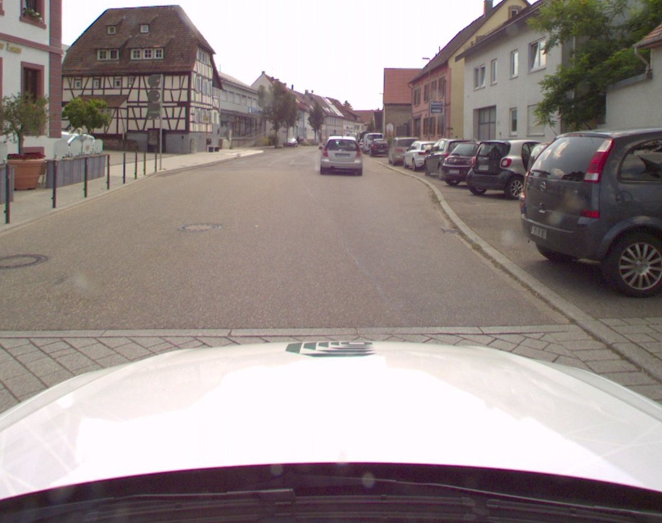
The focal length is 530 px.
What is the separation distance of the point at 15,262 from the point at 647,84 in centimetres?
1658

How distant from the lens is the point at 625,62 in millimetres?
16771

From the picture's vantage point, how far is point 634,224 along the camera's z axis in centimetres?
512

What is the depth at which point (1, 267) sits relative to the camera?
6.43 metres

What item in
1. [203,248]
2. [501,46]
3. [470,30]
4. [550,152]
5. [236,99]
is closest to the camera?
[550,152]

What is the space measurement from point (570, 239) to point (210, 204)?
342 inches

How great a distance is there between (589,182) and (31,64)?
60.8 feet

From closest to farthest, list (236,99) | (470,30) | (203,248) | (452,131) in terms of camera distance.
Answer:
(203,248), (452,131), (470,30), (236,99)

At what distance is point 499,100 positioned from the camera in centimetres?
2802

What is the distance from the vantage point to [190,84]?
39.8m

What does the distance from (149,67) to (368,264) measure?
3993 centimetres

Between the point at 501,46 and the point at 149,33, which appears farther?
the point at 149,33

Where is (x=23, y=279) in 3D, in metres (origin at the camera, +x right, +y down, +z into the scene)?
(-3.36, 0.16, 5.92)

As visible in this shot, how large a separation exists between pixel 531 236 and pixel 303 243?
321 centimetres

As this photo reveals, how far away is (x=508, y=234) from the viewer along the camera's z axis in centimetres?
859

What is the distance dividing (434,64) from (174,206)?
37.9 meters

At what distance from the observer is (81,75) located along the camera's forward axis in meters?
41.8

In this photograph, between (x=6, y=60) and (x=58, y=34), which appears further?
(x=58, y=34)

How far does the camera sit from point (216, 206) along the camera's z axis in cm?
1194

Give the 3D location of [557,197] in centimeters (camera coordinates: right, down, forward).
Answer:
(235, -67, 556)

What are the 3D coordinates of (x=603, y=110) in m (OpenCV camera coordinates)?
(9.46, -5.14, 17.92)

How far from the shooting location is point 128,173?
20978mm

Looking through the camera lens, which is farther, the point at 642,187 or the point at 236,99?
the point at 236,99
